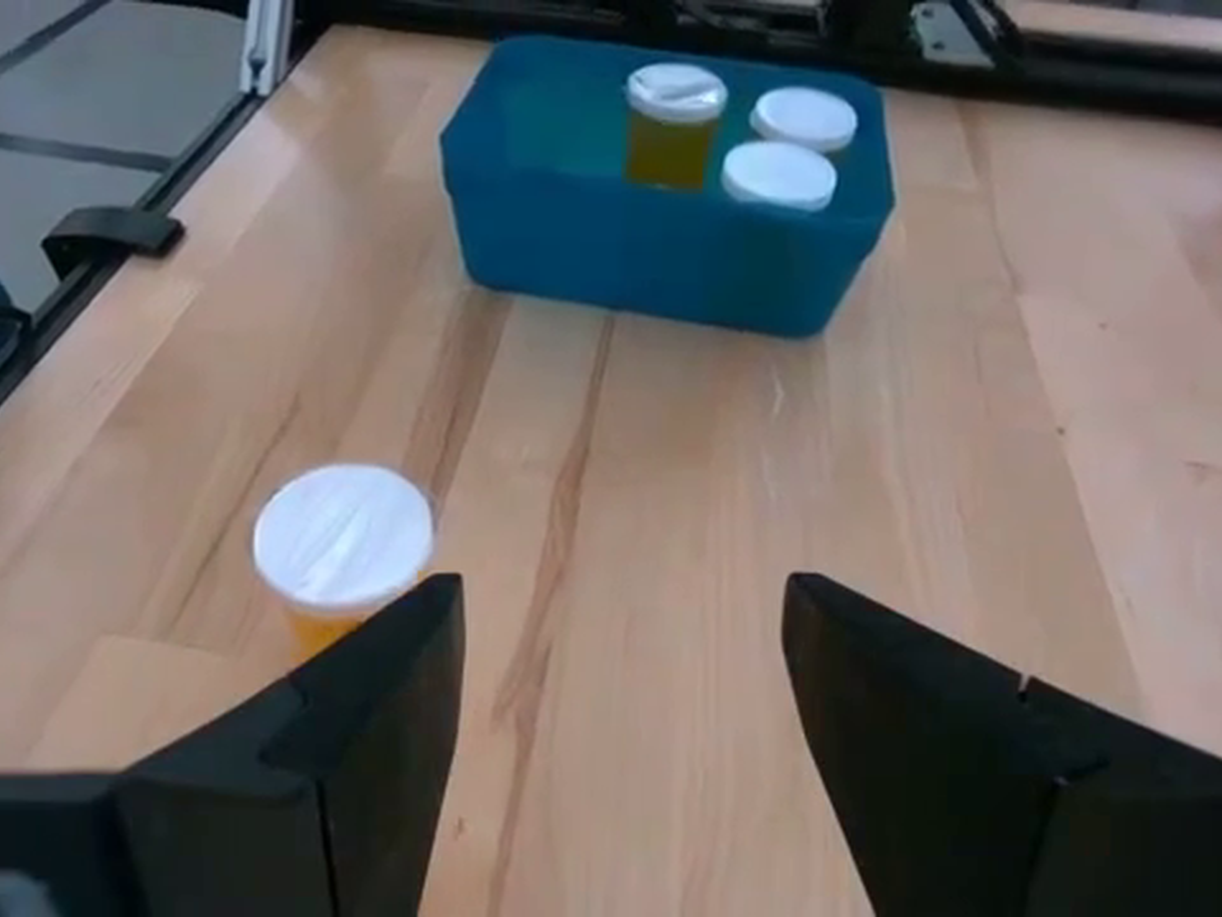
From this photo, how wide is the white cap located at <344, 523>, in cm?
About 4.5 cm.
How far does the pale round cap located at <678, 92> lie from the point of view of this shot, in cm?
About 37.0 cm.
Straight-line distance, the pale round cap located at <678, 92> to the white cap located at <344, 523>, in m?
About 0.266 m.
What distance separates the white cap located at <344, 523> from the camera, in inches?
About 8.3 in.
